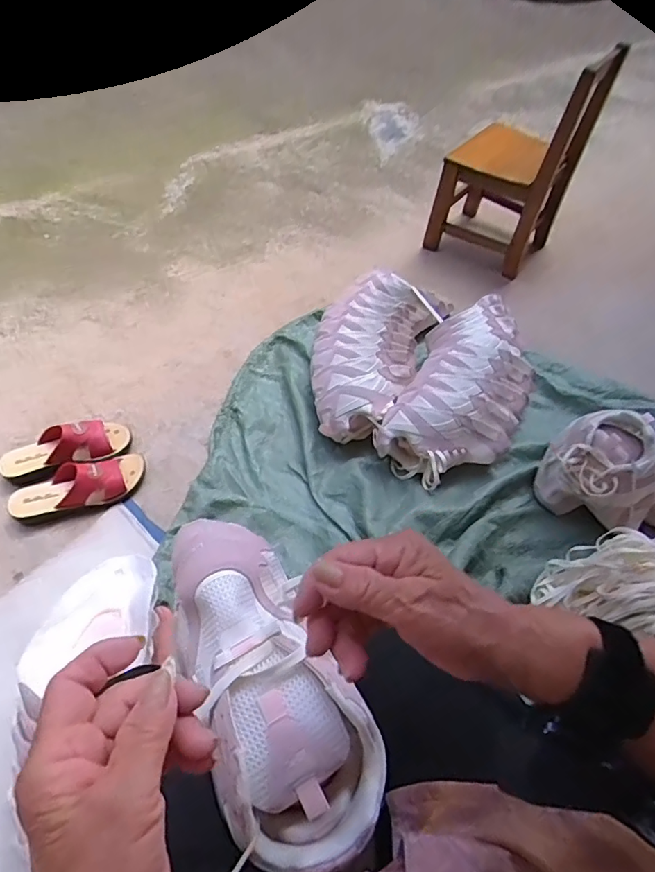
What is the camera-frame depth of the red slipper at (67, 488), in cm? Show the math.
Edges: (7, 504), (145, 471)
True size parallel to the image plane ≈ 25.3 cm
Size in the image = √((145 − 7)² + (504 − 471)²) = 142 px
Focal length ≈ 510 px
Depth = focal length × true size ÷ size in the image = 510 × 25.3 ÷ 142 = 90.9 cm
